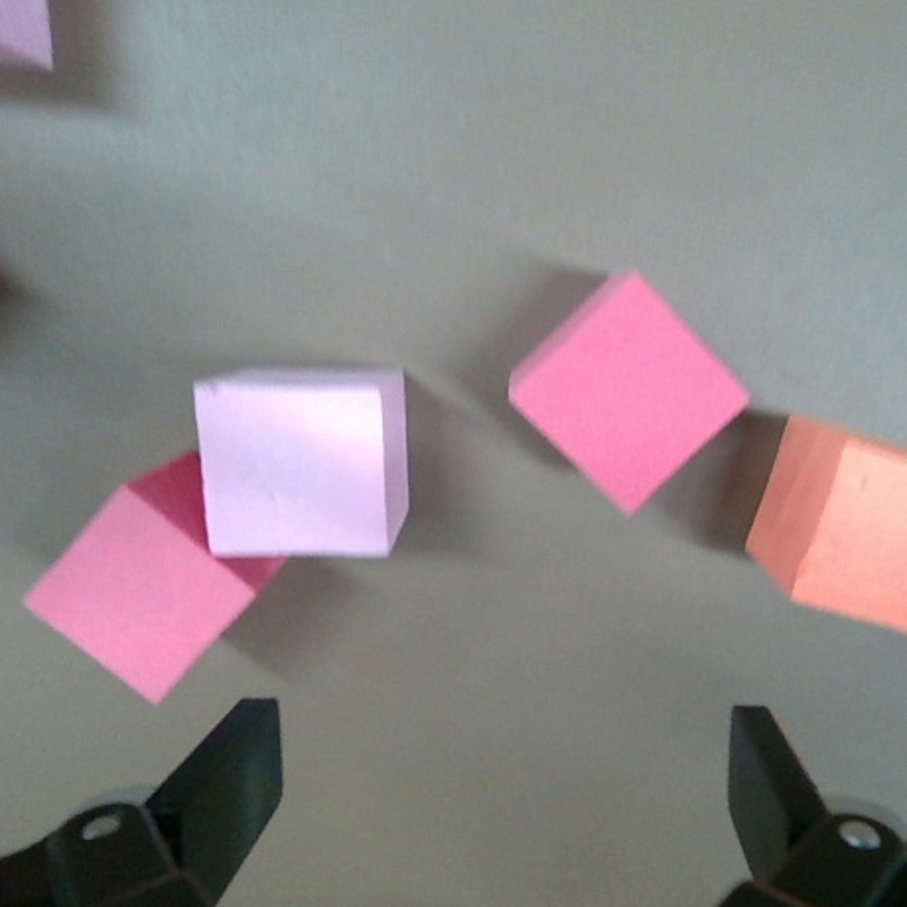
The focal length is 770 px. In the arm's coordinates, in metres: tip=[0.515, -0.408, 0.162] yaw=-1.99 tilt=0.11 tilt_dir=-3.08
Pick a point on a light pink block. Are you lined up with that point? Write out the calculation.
Light pink block: at (302, 464)
Where the gripper would land: (510, 528)
Gap right in the picture ~ -0.070 m
Gap up in the picture ~ 0.042 m
Picture right, in the arm's axes = (cos(yaw), sin(yaw)) = (cos(-1.99), sin(-1.99)) = (-0.407, -0.913)
Picture up, in the arm's axes = (-sin(yaw), cos(yaw)) = (0.913, -0.407)
Move = gap right * picture right + gap up * picture up = -0.070 * (-0.407, -0.913) + 0.042 * (0.913, -0.407) = (0.067, 0.047) m
Target = tip + move = (0.515, -0.408) + (0.067, 0.047) = (0.582, -0.361) m
Distance to move = sqrt(0.067**2 + 0.047**2) = 0.082 m
Lined up (within 0.02 m)? 0.082 >= 0.02, so no
